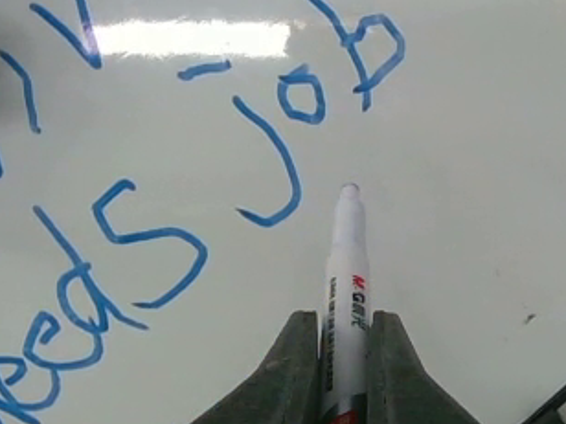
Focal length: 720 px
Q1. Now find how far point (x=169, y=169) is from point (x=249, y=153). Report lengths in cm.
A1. 3.2 centimetres.

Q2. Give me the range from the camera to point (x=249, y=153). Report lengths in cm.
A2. 29.0 centimetres.

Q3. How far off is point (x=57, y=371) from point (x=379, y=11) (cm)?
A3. 19.8 centimetres.

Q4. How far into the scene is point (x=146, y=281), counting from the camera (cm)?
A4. 30.3 centimetres.

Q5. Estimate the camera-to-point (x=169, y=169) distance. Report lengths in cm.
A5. 29.5 centimetres.

